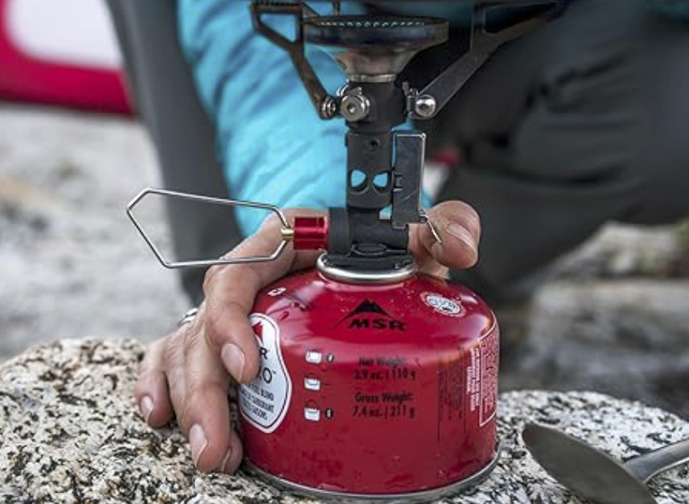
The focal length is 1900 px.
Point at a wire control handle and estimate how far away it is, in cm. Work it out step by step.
Location: (288, 232)
Edge pixels: (131, 221), (327, 236)
Size in pixels = √((327 - 131)² + (236 - 221)²) = 197 px
Real size ≈ 7.0 cm
Distance from the camera = focal length · real size / size in pixels = 1900 · 7.0 / 197 = 67.5 cm
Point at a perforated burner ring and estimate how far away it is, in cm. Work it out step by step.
Location: (373, 41)
Edge pixels: (306, 41), (446, 40)
Size in pixels = √((446 - 306)² + (41 - 40)²) = 140 px
Real size ≈ 4.8 cm
Distance from the camera = focal length · real size / size in pixels = 1900 · 4.8 / 140 = 65.1 cm
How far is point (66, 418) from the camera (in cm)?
73.2
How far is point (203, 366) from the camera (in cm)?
70.4
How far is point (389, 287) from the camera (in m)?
0.672
